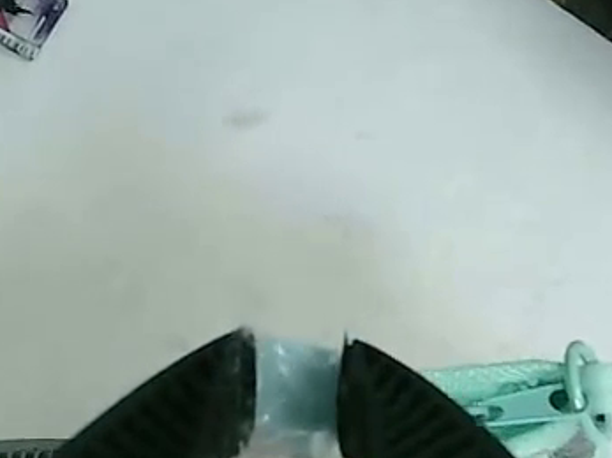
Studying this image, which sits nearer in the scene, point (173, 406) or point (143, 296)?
point (173, 406)

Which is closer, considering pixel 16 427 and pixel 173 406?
pixel 173 406

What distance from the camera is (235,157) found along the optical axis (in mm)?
443

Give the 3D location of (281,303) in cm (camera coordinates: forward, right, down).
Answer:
(40.5, -1.3, 3.8)

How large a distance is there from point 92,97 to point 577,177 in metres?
0.279

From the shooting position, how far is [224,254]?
415 millimetres

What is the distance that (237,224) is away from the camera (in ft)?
1.391

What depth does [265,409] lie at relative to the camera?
0.135m

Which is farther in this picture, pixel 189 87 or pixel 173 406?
pixel 189 87

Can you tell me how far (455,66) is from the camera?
0.477m

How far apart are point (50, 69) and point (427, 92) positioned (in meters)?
0.220

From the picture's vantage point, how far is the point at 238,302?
0.403m

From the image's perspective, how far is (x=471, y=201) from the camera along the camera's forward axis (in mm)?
436

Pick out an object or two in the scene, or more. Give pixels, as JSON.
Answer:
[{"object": "mint clasp", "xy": [588, 384]}]

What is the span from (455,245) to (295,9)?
0.182m

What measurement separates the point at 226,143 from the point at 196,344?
0.119 m

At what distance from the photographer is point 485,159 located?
1.472 feet

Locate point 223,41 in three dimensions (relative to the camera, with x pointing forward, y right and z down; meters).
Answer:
(0.479, -0.050, -0.113)
